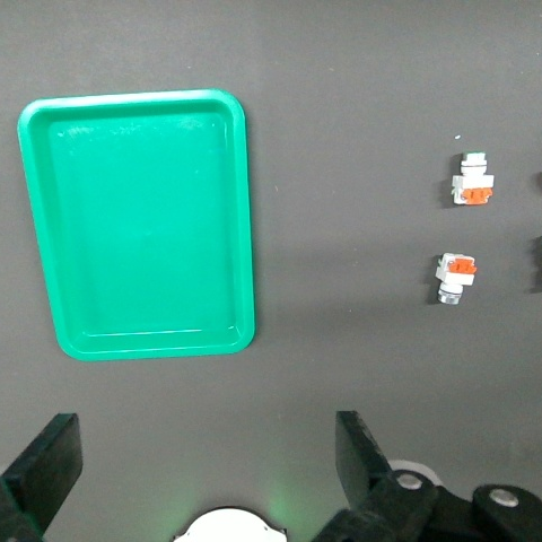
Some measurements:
Which way should the end effector shift to line up with the green tray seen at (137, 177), left or right?
left
Along the direction of approach, how far does the green tray lie ahead of the tips? (in mm)
397
